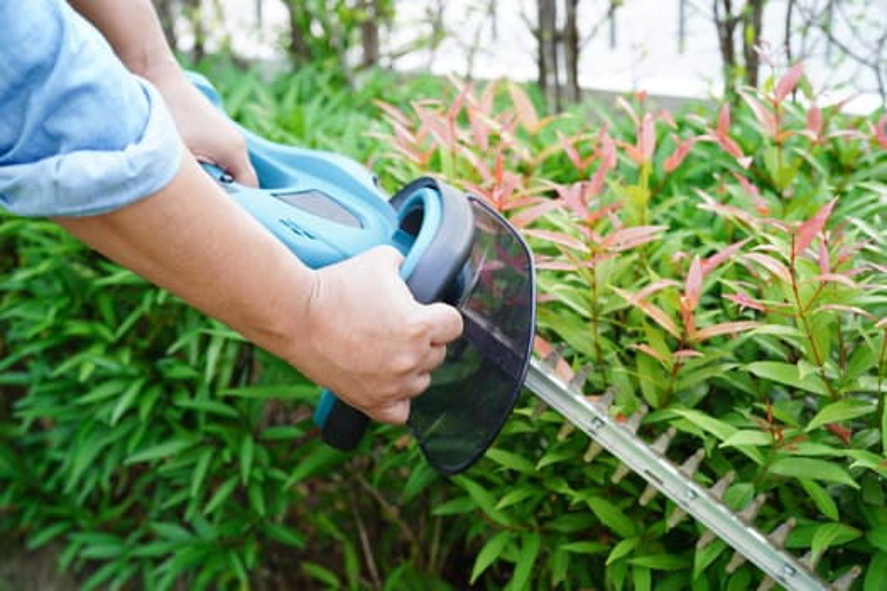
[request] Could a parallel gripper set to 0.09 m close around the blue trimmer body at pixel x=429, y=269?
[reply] no
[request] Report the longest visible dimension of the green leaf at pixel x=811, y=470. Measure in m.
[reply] Measured end to end, the green leaf at pixel x=811, y=470 is approximately 0.063 m.
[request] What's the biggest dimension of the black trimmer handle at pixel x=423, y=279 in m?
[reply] In real life, the black trimmer handle at pixel x=423, y=279 is about 0.192 m long.
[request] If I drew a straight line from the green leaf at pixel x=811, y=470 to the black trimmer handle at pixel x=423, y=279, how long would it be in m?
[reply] From the green leaf at pixel x=811, y=470 to the black trimmer handle at pixel x=423, y=279 it is 0.302 m.
